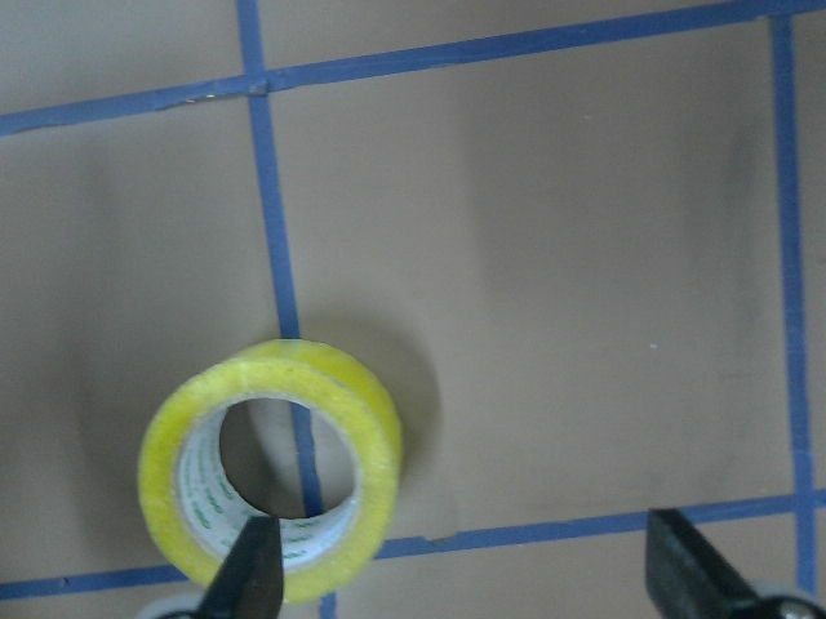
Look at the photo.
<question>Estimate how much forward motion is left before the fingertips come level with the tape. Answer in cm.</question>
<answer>10.5 centimetres.</answer>
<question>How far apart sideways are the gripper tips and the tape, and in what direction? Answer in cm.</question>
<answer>Left 11.1 centimetres.</answer>
